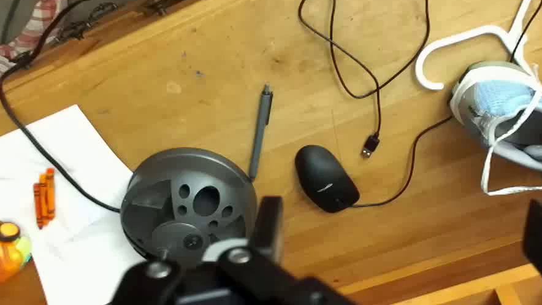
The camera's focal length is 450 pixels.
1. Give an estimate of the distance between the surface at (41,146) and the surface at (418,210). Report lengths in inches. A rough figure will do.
20 inches
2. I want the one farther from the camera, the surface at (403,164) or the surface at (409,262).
the surface at (409,262)
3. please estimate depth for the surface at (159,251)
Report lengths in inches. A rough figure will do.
22 inches
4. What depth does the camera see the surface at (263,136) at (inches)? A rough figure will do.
23 inches
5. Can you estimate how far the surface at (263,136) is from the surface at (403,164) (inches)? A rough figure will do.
7 inches
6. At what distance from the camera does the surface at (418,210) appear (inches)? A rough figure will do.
24 inches
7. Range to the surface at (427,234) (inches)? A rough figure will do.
25 inches
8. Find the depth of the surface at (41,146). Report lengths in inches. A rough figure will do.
23 inches
